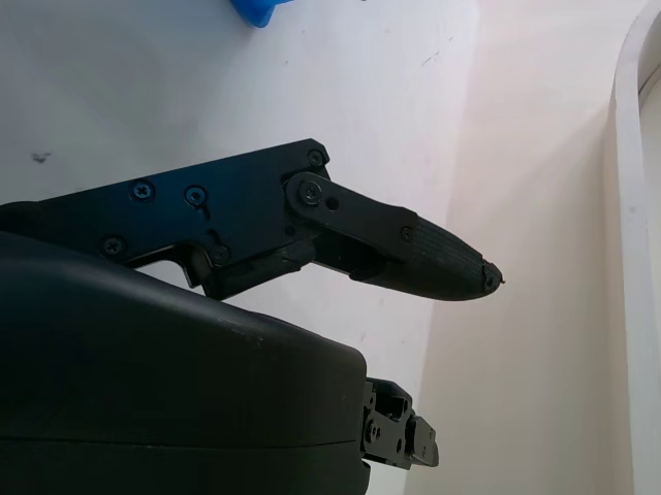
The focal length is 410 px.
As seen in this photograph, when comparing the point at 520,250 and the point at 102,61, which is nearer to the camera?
the point at 102,61

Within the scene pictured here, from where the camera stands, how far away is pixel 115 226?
0.232 feet

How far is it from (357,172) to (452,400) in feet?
0.940

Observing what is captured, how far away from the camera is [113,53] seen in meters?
0.157

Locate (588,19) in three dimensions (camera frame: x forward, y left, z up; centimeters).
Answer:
(55.4, -34.3, 31.7)

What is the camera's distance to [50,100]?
139 millimetres

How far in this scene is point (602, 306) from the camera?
0.428 meters

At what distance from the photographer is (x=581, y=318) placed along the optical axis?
432 millimetres

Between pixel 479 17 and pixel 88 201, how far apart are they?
70.7 cm

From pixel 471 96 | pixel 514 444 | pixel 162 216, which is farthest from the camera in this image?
pixel 471 96

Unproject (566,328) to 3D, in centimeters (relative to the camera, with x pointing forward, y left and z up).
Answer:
(43.5, -24.5, -8.6)

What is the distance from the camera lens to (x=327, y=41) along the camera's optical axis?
0.285 metres

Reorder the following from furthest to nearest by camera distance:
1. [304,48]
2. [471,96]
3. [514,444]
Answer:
[471,96] > [514,444] > [304,48]

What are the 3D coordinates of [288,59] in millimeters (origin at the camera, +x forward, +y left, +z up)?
(249, 31, 117)

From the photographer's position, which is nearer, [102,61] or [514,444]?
[102,61]

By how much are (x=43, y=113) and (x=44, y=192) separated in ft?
0.088

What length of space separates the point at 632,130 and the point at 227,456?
449 millimetres

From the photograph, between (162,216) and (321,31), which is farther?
(321,31)

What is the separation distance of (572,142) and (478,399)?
33.4 centimetres

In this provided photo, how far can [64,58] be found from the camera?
14.3 cm

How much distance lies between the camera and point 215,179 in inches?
3.14

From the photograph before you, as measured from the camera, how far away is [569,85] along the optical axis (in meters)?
0.531

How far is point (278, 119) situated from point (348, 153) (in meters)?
0.083
